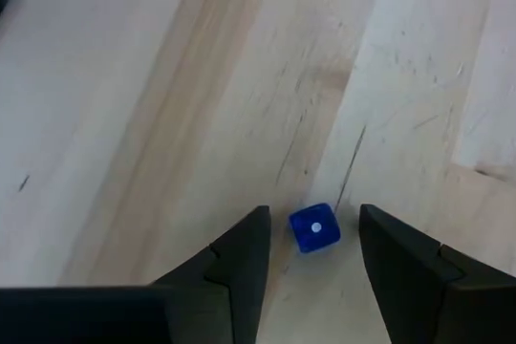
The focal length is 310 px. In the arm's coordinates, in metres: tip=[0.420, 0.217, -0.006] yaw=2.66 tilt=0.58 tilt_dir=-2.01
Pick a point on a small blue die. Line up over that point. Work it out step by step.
Small blue die: pixel (313, 224)
Going straight down, the gripper lands at: (321, 224)
Error right in the image ≈ -0.003 m
Error up in the image ≈ -0.001 m
Image right, in the arm's axes = (cos(yaw), sin(yaw)) = (cos(2.66), sin(2.66)) = (-0.886, 0.463)
Image up, in the arm's axes = (-sin(yaw), cos(yaw)) = (-0.463, -0.886)
Move = error right × image right + error up × image up = -0.003 × (-0.886, 0.463) + (-0.001) × (-0.463, -0.886) = (0.003, -0.001) m
New position = tip + move = (0.420, 0.217) + (0.003, -0.001) = (0.423, 0.216) m
Length of the move = √(0.003² + (-0.001)²) = 0.003 m
Lined up to begin with (within 0.02 m)? 0.003 < 0.02, so yes
